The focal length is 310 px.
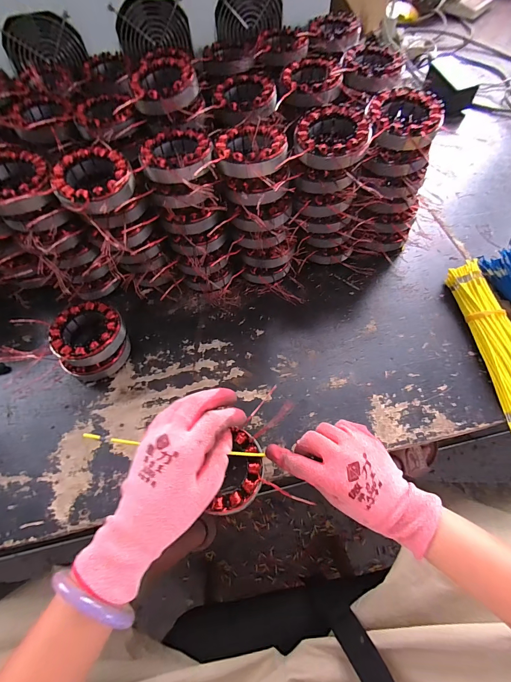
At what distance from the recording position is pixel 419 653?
1.098 feet

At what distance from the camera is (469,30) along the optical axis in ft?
2.940

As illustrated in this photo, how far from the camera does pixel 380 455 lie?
29.9cm

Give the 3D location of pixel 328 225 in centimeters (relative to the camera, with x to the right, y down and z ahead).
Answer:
(10.2, -16.2, 43.3)

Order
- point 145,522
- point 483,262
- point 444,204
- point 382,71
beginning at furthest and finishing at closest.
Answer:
point 444,204 → point 483,262 → point 382,71 → point 145,522

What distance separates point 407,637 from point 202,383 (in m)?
0.366

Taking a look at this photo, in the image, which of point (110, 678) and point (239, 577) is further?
point (239, 577)

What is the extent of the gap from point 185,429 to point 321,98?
1.527 feet

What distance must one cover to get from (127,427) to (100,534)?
0.488 feet

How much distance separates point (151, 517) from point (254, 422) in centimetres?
16.5

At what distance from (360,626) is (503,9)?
5.327ft

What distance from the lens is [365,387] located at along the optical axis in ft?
1.309

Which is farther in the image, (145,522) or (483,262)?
(483,262)

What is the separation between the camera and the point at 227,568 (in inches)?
30.09

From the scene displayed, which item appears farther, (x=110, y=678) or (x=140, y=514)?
(x=110, y=678)

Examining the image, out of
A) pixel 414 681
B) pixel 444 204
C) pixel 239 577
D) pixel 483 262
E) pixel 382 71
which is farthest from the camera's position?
pixel 239 577

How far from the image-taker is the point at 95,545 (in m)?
0.242

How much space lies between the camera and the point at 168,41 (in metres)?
0.514

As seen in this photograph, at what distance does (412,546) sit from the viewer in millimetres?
278

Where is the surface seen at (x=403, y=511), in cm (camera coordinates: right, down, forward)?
(13.6, 15.7, 28.4)

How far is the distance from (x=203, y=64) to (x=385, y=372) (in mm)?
566

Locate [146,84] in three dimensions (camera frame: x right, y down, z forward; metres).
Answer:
(-0.145, -0.342, 0.413)

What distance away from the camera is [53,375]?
1.398ft
